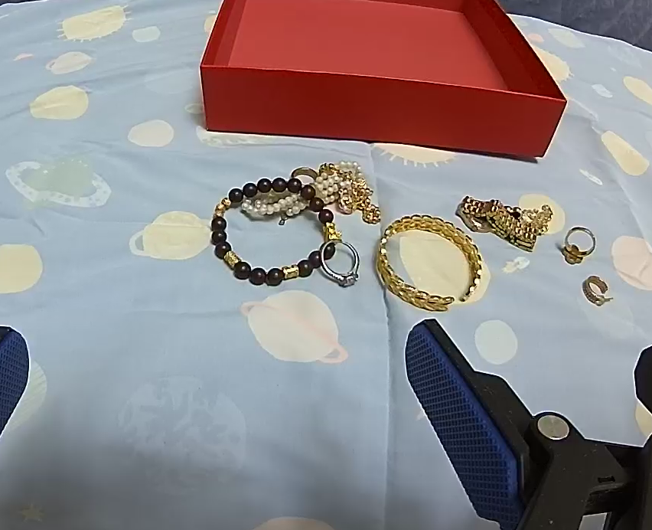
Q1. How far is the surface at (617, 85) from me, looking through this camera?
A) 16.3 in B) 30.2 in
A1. A

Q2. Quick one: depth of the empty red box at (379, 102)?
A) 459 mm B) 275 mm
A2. B

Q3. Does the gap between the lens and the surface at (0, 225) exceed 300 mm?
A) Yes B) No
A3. B

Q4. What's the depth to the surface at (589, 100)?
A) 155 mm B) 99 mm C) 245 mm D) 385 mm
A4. D

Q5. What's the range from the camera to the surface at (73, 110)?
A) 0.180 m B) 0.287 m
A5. B

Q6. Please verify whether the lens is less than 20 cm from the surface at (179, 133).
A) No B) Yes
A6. A

